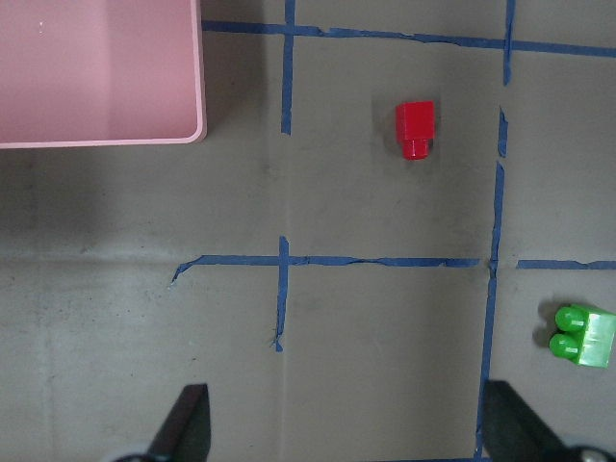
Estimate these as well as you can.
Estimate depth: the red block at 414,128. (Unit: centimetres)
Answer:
Roughly 44.8 centimetres from the viewpoint.
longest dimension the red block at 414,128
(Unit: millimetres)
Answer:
My estimate is 58 millimetres.
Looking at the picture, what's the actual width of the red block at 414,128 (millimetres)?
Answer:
Around 38 millimetres, I'd say.
